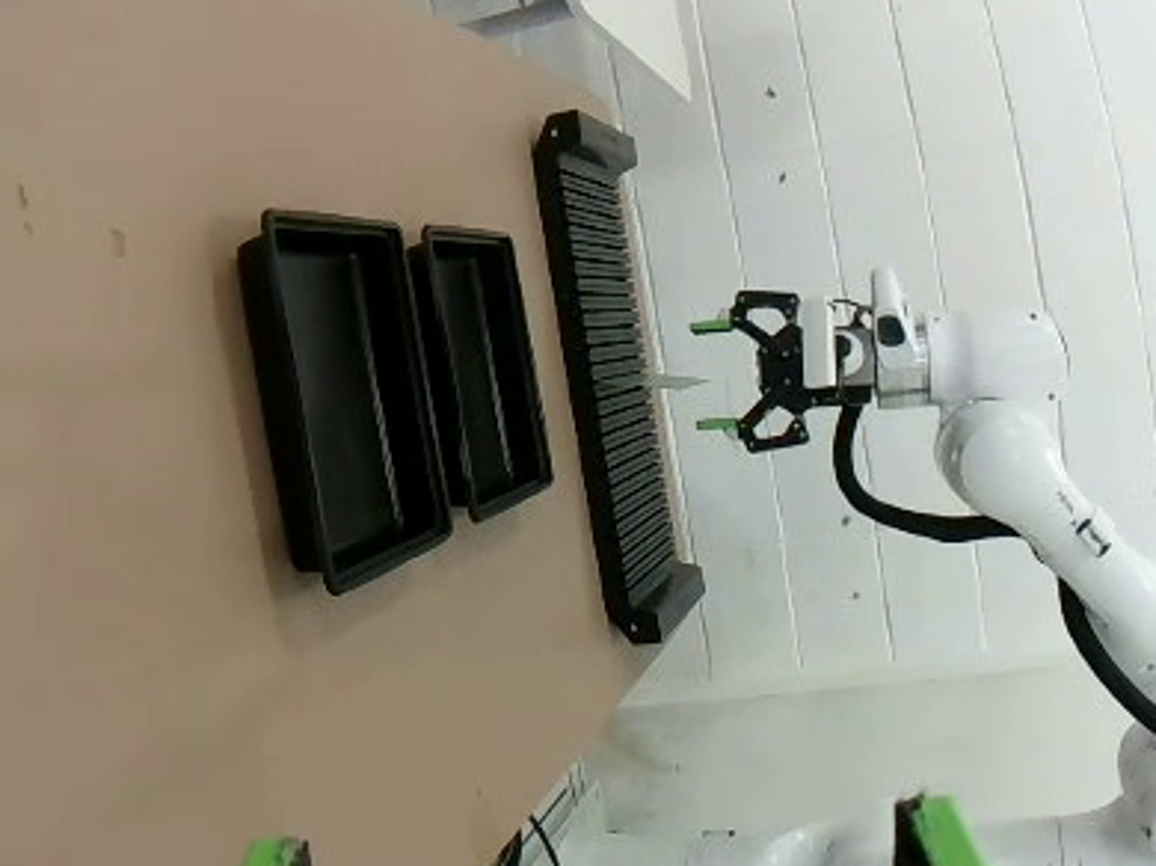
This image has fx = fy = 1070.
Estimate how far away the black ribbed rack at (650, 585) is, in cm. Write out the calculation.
Physical size ≈ 47.6 cm
Opposite edges: (577, 114), (659, 641)
Size in pixels = √((659 − 577)² + (641 − 114)²) = 533 px
Depth = focal length × physical size ÷ size in pixels = 1070 × 47.6 ÷ 533 = 95.6 cm
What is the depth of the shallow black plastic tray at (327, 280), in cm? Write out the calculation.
Physical size ≈ 19.1 cm
Opposite edges: (313, 216), (375, 575)
Size in pixels = √((375 − 313)² + (575 − 216)²) = 364 px
Depth = focal length × physical size ÷ size in pixels = 1070 × 19.1 ÷ 364 = 56.1 cm
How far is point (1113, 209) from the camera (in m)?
1.878
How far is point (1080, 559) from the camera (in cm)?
83.9
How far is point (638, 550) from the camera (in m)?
0.997
